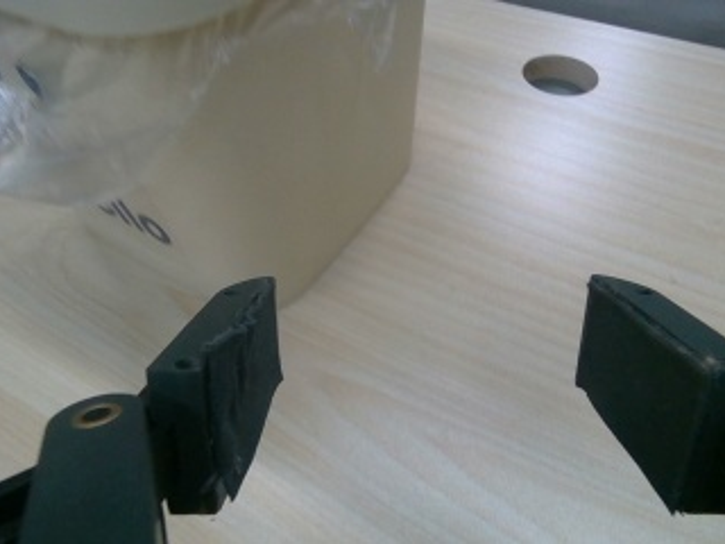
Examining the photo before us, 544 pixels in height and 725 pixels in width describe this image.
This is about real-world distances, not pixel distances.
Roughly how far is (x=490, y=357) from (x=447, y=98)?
0.593ft

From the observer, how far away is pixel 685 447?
0.221ft

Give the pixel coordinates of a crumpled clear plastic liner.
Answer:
[41, 112]

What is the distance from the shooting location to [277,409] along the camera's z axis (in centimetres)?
19.6

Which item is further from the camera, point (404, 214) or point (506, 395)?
point (404, 214)

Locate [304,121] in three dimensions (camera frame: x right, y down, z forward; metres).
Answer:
(-0.019, -0.050, 0.165)

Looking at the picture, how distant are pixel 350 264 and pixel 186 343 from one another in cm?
16.4

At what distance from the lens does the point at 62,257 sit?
250 mm

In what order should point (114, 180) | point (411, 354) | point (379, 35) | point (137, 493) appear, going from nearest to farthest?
point (137, 493) < point (114, 180) < point (379, 35) < point (411, 354)

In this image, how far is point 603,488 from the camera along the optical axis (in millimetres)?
171

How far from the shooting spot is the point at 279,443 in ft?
0.62

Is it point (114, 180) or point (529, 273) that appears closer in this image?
point (114, 180)

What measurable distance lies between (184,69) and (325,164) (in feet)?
0.25

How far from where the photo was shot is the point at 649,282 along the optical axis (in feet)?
0.72

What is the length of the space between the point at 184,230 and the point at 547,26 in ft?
1.05

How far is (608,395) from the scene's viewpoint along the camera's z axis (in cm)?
8.6

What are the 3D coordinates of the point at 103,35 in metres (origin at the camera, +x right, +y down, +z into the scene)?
(-0.057, -0.052, 0.111)

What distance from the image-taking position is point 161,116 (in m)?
0.13
